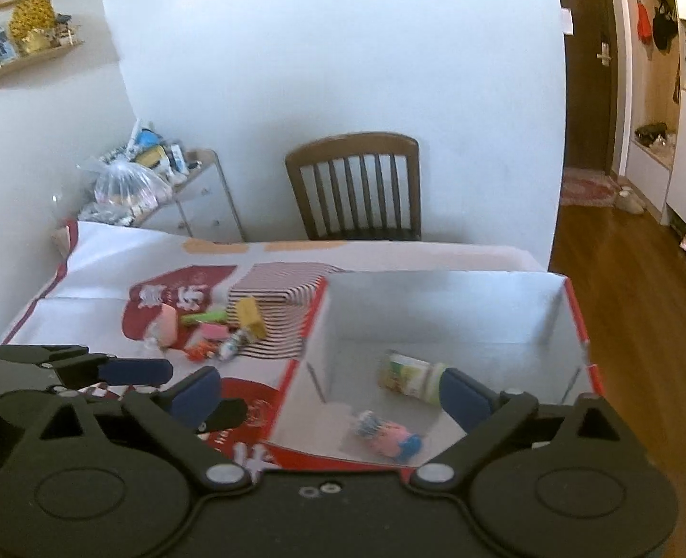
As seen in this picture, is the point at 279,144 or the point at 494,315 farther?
the point at 279,144

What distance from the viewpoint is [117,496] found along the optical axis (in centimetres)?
4.2

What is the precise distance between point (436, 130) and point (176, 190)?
0.879m

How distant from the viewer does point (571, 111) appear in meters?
2.108

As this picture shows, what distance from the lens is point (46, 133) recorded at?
0.807 m

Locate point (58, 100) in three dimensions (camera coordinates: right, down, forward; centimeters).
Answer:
(-98.8, -63.9, 82.6)

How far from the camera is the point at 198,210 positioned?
3.912 ft

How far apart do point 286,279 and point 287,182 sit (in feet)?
2.717

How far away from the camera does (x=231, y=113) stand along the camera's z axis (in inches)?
46.30

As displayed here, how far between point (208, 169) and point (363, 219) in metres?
0.626

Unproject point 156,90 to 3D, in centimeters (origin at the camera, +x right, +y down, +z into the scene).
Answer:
(-74.2, -76.7, 114.4)

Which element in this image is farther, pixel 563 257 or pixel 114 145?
pixel 563 257

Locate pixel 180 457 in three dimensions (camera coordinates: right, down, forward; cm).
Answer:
(-3.1, 3.4, 5.7)

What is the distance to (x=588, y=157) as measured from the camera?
7.550ft

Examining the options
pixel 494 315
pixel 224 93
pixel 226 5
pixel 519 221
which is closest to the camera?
pixel 494 315

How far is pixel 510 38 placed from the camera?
82.3 centimetres

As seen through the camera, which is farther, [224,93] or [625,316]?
[625,316]

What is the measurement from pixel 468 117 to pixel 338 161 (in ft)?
1.566

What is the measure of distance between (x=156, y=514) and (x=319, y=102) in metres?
1.236

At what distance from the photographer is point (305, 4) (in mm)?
884

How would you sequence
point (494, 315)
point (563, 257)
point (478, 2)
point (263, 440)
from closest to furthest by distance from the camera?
point (263, 440) → point (494, 315) → point (478, 2) → point (563, 257)

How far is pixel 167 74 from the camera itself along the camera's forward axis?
1.095 m

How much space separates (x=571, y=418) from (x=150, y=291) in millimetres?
695
